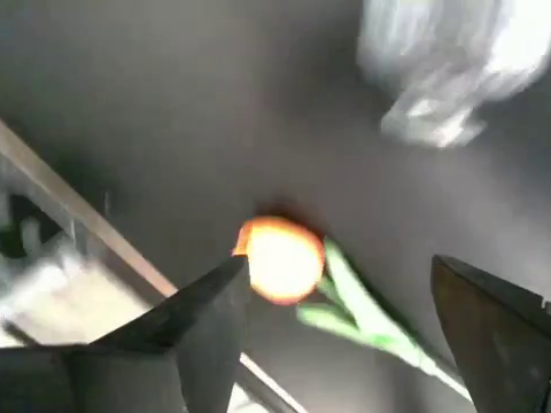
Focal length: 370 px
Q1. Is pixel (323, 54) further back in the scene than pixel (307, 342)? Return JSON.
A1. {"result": false}

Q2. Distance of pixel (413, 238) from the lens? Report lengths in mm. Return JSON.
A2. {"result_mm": 197}

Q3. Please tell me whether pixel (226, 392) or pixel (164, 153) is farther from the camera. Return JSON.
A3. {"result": "pixel (164, 153)"}

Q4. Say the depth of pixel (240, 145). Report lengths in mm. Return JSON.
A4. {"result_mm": 192}

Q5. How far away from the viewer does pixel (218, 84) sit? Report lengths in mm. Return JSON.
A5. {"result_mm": 180}

